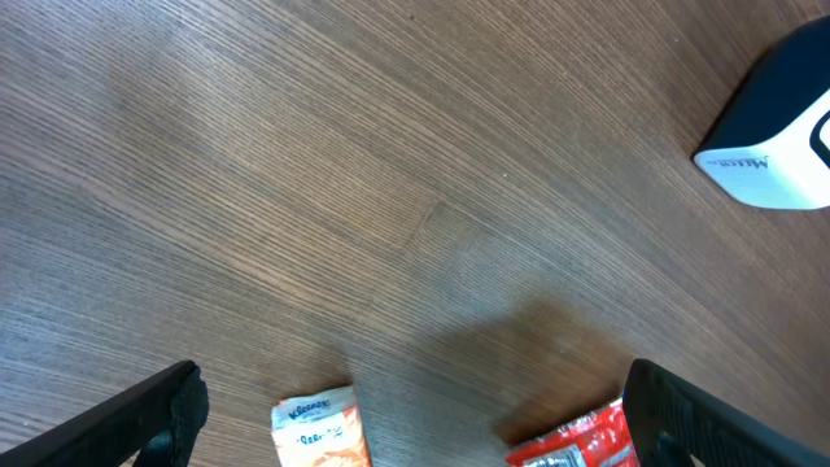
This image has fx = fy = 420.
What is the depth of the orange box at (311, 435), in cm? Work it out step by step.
True span ≈ 5.2 cm
Endpoints: (274, 443), (360, 425)
Span in pixels = √((360 − 274)² + (443 − 425)²) = 88 px
Depth = focal length × true span / span in pixels = 420 × 5.2 / 88 = 24.8 cm
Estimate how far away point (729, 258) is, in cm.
35.1
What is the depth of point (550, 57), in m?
0.260
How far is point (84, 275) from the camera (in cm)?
21.8
